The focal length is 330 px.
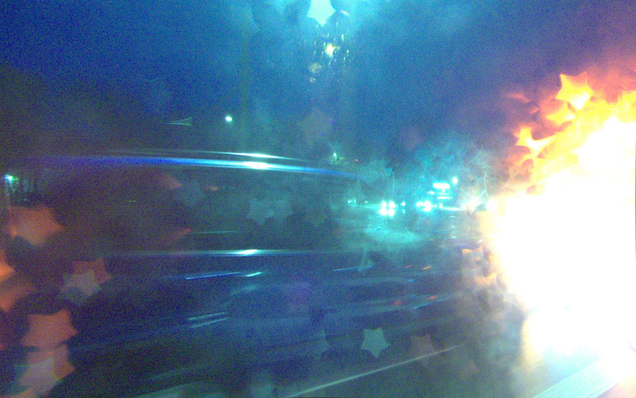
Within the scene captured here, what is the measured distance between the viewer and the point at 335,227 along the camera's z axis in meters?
2.04

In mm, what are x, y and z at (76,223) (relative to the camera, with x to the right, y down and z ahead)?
(-1115, 95, 1492)

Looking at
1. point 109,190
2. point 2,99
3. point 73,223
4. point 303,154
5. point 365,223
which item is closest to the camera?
point 73,223

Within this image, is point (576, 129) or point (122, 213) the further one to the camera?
point (576, 129)

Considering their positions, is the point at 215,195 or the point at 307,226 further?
the point at 307,226

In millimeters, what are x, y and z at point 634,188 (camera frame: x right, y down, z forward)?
(9956, -386, 10331)

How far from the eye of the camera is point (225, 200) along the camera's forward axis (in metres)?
1.83

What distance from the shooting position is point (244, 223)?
1.86 metres

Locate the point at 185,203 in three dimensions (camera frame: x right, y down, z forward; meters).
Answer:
(-0.72, 0.01, 1.73)

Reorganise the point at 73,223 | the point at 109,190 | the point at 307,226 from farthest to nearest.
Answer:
the point at 307,226, the point at 109,190, the point at 73,223

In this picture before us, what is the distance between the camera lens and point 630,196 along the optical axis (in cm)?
1044

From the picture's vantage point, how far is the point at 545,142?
95.8ft

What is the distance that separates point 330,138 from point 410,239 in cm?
3058

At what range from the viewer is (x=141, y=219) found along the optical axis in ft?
5.40

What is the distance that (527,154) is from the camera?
98.4ft

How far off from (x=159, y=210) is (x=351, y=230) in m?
1.09

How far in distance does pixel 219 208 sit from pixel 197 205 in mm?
135

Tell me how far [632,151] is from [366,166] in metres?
12.7

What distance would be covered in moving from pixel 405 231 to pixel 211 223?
1.45 metres

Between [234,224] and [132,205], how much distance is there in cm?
50

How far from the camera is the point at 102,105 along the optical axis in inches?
64.8

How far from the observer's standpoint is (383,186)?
8.11 ft

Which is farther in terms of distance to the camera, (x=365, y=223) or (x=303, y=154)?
(x=365, y=223)
